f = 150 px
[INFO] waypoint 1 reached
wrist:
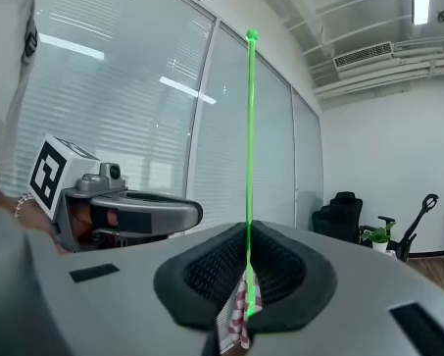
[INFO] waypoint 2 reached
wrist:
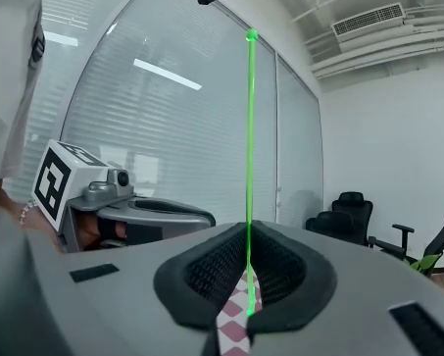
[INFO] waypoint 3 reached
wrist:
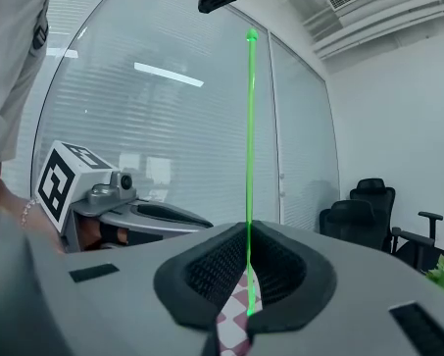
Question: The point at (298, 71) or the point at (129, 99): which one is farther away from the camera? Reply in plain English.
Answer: As for the point at (298, 71) and the point at (129, 99), the farther away is the point at (298, 71).

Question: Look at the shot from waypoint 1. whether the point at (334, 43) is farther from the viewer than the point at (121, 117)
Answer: yes

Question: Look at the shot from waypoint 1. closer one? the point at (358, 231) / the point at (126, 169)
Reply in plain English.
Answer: Measured from the camera, the closer of the point at (358, 231) and the point at (126, 169) is the point at (126, 169).

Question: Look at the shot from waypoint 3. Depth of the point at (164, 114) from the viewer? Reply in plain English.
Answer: The point at (164, 114) is at a depth of 20.8 in.

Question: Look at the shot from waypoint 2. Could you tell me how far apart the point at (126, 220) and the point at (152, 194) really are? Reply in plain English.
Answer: The segment joining the point at (126, 220) and the point at (152, 194) has a length of 17.7 in.

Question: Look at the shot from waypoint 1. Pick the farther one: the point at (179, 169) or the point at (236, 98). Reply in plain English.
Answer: Between the point at (179, 169) and the point at (236, 98), the one lying at greater depth is the point at (236, 98).

